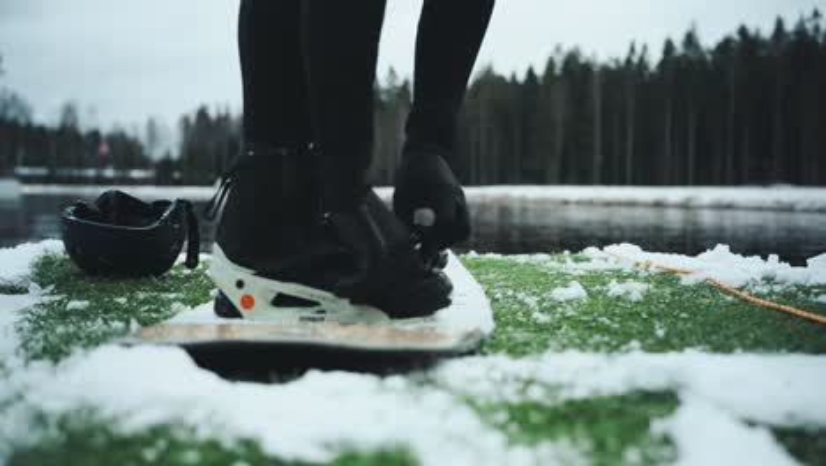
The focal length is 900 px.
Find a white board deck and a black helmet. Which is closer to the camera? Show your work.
White board deck: at (343, 336), depth ≈ 100.3 cm
Black helmet: at (129, 235), depth ≈ 181.9 cm
Depths: 100.3 < 181.9
Closer to the camera: white board deck
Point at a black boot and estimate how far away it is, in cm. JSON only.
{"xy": [316, 239], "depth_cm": 121.3}
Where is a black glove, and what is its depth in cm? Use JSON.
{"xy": [431, 202], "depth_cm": 118.7}
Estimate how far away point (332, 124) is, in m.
1.099
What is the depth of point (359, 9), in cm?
107.3
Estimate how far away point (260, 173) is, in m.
1.206
